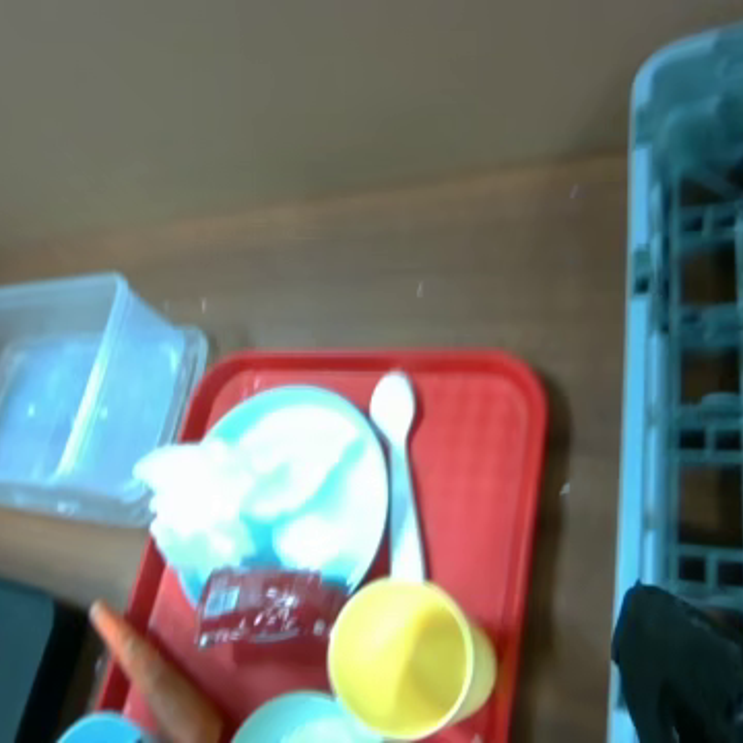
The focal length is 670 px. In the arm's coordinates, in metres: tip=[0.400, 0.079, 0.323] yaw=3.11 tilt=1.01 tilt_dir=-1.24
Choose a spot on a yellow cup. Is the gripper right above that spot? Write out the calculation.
Yellow cup: at (413, 667)
Going straight down, the gripper lands at: (605, 698)
Error right in the image ≈ -0.104 m
Error up in the image ≈ 0.017 m
Image right, in the arm's axes = (cos(yaw), sin(yaw)) = (cos(3.11), sin(3.11)) = (-1.000, 0.032)
Image up, in the arm's axes = (-sin(yaw), cos(yaw)) = (-0.032, -1.000)
Move = error right · image right + error up · image up = -0.104 · (-1.000, 0.032) + 0.017 · (-0.032, -1.000) = (0.103, -0.020) m
Target = tip + move = (0.400, 0.079) + (0.103, -0.020) = (0.503, 0.059) m
Length of the move = √(0.103² + (-0.020)²) = 0.105 m
Lined up (within 0.02 m)? 0.105 ≥ 0.02, so no
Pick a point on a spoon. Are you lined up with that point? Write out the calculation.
Spoon: at (395, 395)
Going straight down, the gripper lands at: (605, 698)
Error right in the image ≈ -0.105 m
Error up in the image ≈ 0.198 m
Image right, in the arm's axes = (cos(yaw), sin(yaw)) = (cos(3.11), sin(3.11)) = (-1.000, 0.032)
Image up, in the arm's axes = (-sin(yaw), cos(yaw)) = (-0.032, -1.000)
Move = error right · image right + error up · image up = -0.105 · (-1.000, 0.032) + 0.198 · (-0.032, -1.000) = (0.099, -0.201) m
Target = tip + move = (0.400, 0.079) + (0.099, -0.201) = (0.499, -0.122) m
Length of the move = √(0.099² + (-0.201)²) = 0.224 m
Lined up (within 0.02 m)? 0.224 ≥ 0.02, so no
